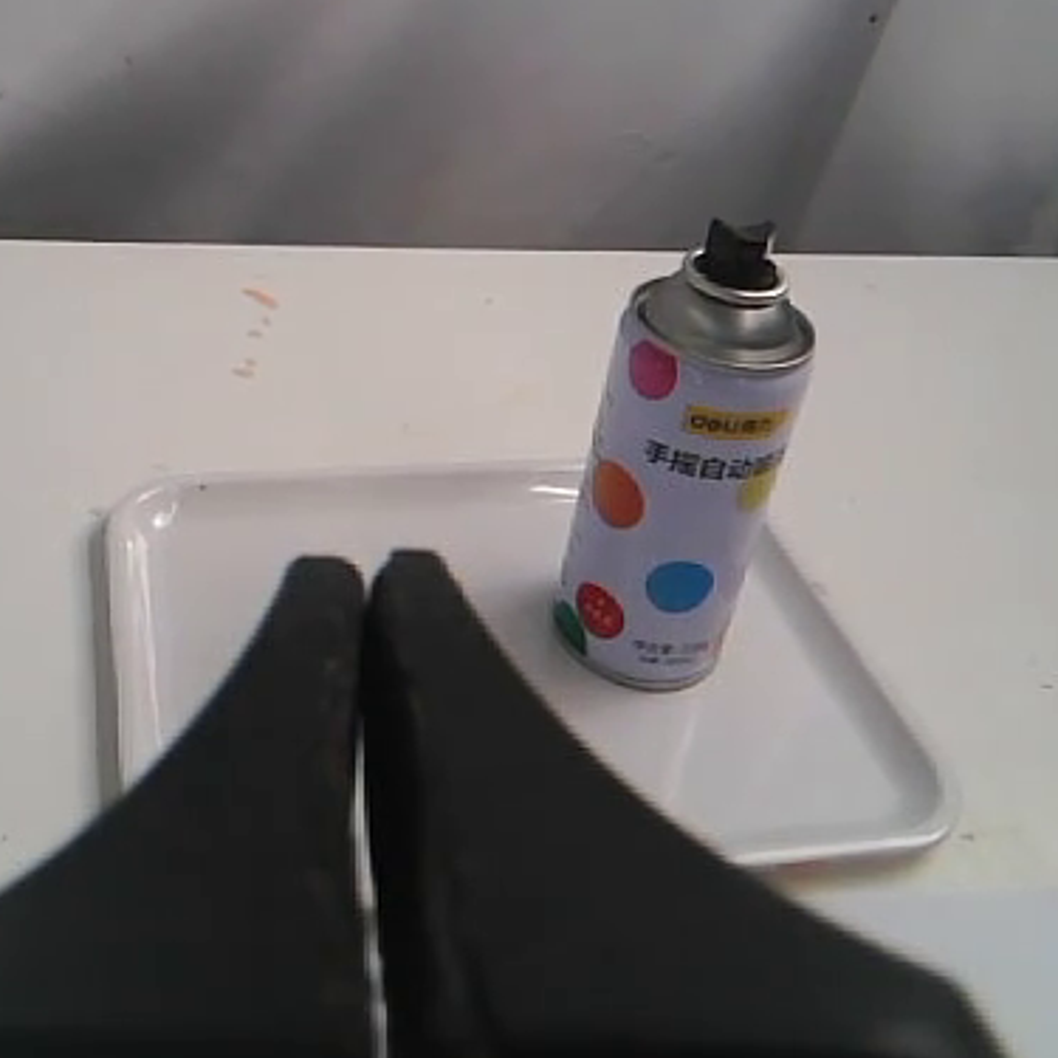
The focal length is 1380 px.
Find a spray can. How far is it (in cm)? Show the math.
Location: (681, 503)
Endpoints: (594, 429), (778, 475)
Size in the image = √((778 − 594)² + (475 − 429)²) = 190 px
True size ≈ 6.0 cm
Distance = focal length × true size / size in the image = 1380 × 6.0 / 190 = 43.6 cm
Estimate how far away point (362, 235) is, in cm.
89.6
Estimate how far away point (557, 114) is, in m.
0.881
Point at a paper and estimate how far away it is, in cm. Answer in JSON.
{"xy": [1042, 966], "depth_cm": 40.6}
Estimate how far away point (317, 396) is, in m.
0.623
